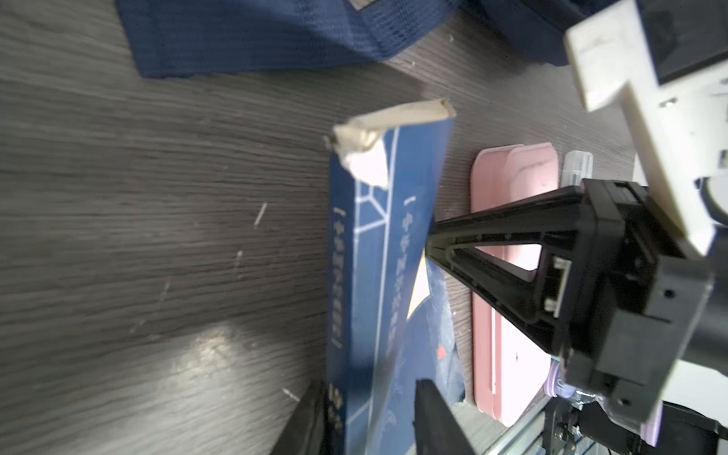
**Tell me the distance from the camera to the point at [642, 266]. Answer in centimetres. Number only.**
10.3

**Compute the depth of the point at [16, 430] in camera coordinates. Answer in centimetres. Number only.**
8.1

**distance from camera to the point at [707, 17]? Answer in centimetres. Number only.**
8.9

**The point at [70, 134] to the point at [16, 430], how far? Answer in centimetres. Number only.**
7.4

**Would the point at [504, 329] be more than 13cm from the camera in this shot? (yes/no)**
yes

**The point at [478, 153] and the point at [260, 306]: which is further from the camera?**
point at [478, 153]

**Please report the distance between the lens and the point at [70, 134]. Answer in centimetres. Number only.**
8.3

